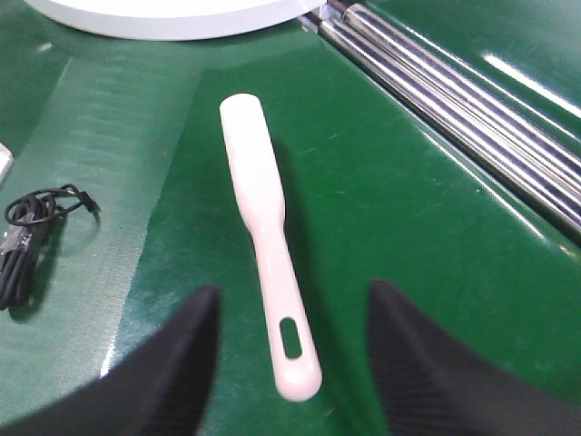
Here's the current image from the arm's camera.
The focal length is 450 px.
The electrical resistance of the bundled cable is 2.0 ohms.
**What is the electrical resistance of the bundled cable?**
The bundled cable has a resistance of 2.0 ohms.

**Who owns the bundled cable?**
The photo can't tell me that.

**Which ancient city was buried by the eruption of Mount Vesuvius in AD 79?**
Pompeii was buried by that eruption.

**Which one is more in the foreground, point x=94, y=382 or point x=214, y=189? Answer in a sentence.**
Point x=94, y=382 is nearer.

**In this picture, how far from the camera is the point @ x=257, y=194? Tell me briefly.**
Estimated at 0.353 meters.

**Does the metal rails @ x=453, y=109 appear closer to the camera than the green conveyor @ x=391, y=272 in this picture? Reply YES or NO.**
NO

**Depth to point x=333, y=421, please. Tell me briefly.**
0.314 meters, roughly.

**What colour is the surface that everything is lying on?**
The surface is green.

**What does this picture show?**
A long, pale handle-like object with a hole in one end lies on a smooth surface, with a bundled cable to the left, part of a round white object at the top and shiny metal rods at the right.

